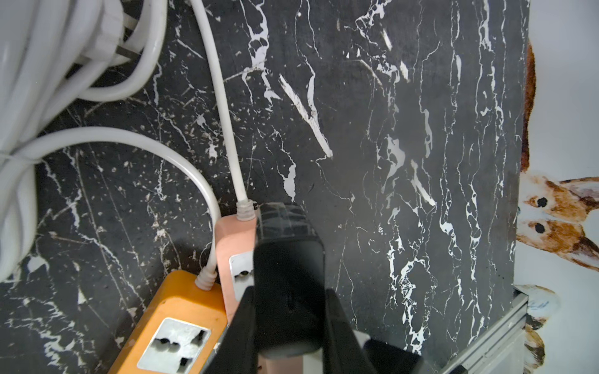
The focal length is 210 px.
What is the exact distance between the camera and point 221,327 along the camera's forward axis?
14.7 centimetres

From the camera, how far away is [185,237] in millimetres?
157

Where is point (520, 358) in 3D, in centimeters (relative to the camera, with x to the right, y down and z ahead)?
(47.6, 34.4, 43.9)

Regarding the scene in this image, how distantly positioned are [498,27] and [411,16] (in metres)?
0.147

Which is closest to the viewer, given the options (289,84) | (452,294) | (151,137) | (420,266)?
(151,137)

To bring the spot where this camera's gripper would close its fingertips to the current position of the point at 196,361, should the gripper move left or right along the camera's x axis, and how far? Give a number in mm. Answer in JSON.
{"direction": "left", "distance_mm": 67}

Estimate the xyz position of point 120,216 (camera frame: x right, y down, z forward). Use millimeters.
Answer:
(-115, 20, 139)

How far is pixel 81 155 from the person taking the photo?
0.126 metres

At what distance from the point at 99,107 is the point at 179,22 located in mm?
70

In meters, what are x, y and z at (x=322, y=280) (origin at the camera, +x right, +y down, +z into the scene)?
(0.011, 0.035, 0.080)

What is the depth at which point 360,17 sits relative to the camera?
183mm

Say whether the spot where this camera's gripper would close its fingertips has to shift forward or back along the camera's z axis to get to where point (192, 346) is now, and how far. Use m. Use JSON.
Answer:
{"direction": "forward", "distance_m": 0.046}

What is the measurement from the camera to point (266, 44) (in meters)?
0.157

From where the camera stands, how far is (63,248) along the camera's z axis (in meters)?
0.130

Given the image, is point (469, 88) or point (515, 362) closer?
point (469, 88)

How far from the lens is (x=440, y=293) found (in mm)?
300

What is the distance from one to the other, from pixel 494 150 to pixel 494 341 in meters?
0.346

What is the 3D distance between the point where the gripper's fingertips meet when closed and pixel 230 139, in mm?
109

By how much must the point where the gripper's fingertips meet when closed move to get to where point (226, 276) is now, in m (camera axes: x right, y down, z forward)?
(-0.046, 0.009, 0.047)

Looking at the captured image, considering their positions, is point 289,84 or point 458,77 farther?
point 458,77

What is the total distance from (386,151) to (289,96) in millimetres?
117

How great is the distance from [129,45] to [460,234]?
401 millimetres

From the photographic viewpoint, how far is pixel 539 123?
338 mm

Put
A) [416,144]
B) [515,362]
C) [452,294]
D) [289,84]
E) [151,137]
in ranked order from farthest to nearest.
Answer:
[515,362] → [452,294] → [416,144] → [289,84] → [151,137]

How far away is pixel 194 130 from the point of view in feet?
0.485

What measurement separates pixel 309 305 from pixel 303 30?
0.588 ft

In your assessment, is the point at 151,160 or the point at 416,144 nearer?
the point at 151,160
